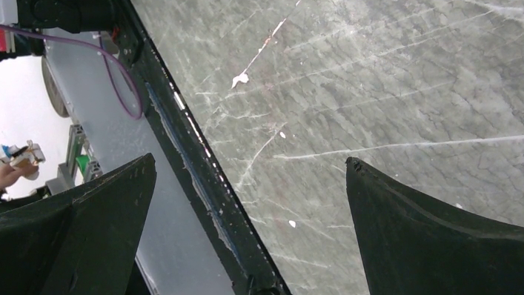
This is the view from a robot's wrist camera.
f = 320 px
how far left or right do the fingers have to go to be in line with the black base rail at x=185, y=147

My estimate is 11.2 cm to the left.

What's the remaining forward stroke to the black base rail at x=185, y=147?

Around 21.3 cm to go.

